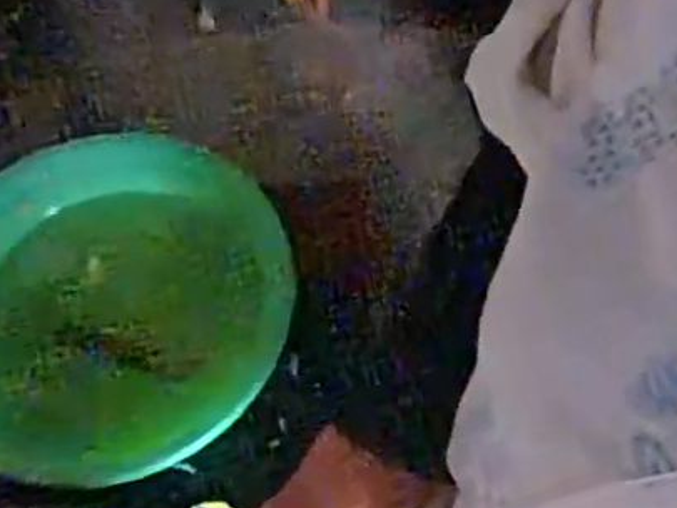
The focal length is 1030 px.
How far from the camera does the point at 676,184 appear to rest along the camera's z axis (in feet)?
0.85

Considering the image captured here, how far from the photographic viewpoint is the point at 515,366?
0.29 m

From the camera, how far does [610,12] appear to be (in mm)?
371

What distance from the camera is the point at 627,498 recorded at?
0.25 m

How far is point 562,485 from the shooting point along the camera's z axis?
265 millimetres

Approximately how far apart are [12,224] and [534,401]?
52.8 cm

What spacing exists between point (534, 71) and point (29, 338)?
433 millimetres

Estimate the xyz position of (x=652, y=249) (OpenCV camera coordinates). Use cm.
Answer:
(8.2, -0.1, 26.0)

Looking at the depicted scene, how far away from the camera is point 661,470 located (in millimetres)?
240

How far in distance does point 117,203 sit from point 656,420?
56.2cm

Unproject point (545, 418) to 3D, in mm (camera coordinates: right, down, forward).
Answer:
(56, 44, 276)

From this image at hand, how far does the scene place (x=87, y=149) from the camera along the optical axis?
750mm

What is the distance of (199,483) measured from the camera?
71.1cm

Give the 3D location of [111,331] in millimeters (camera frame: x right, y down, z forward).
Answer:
(-149, 50, 732)

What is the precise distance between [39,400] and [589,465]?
511 millimetres

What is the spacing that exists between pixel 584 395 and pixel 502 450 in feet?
0.12

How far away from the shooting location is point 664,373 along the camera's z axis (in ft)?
0.81
